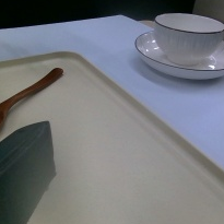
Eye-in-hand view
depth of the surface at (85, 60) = 38.0cm
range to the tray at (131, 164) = 22.3cm
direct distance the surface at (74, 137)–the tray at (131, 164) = 6.9cm
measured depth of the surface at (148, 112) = 27.4cm
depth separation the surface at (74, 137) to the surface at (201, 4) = 127.6cm
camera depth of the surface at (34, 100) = 31.1cm
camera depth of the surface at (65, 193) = 20.1cm
